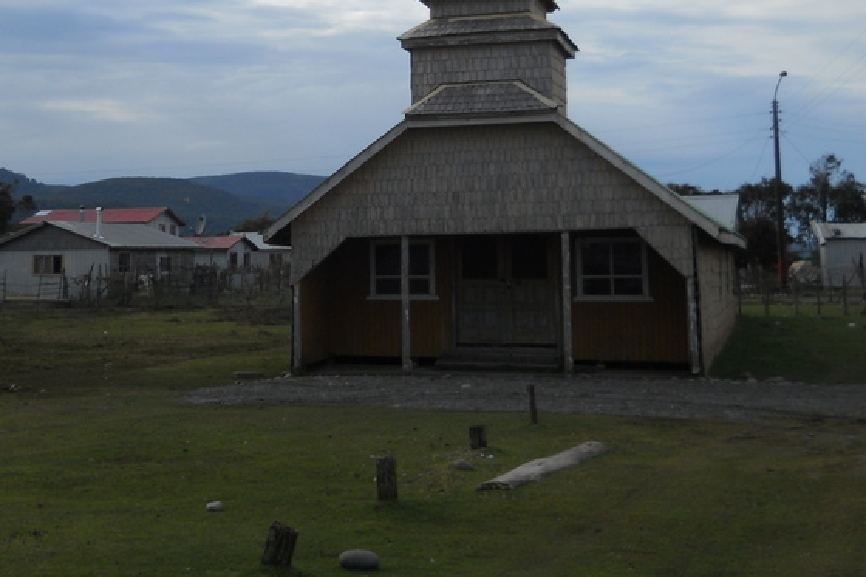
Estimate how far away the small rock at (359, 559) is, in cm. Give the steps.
Edge pixels: (338, 560), (380, 560)
True size ~ 24.7 cm
Size in pixels = 380 - 338 = 42 px
Focal length ~ 1570 px
Distance = focal length * true size / size in pixels = 1570 * 24.7 / 42 = 923.3 cm
